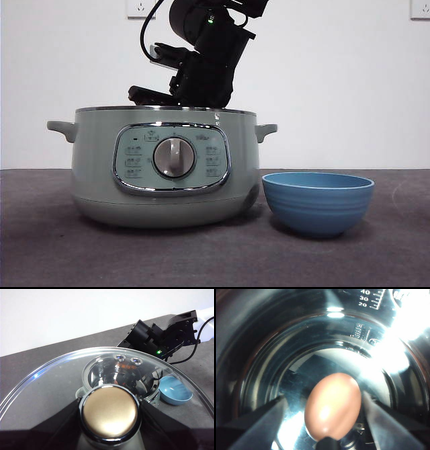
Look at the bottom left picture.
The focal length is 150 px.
- What's the camera's distance to the blue plate at (176, 391) (meters)? A rough figure will do. Leave out the unit.
= 0.55
- How far is the blue plate at (176, 391) located from the spot at pixel (113, 403) (meters)? A rough figure will do. Leave out the unit.
= 0.51
- Along the camera's viewing axis, how much farther is the spot at pixel (161, 333) than the spot at pixel (113, 403) (meters)? A rough figure will do. Leave out the unit.
= 0.26
- How distant is the spot at pixel (79, 402) from the spot at pixel (178, 397) (meters)? A rough figure will do. Leave out the unit.
= 0.50
- How far from the spot at pixel (161, 333) is the spot at pixel (121, 403) (meters)? A rough figure will do. Leave out the unit.
= 0.31
- Can you estimate how far the spot at pixel (33, 374) is from the spot at pixel (87, 298) (meters)? A rough figure will do. Leave out the unit.
= 0.74
- What's the camera depth reading for the spot at pixel (87, 298) (meters)? A rough figure will do. Leave out the unit.
= 0.81
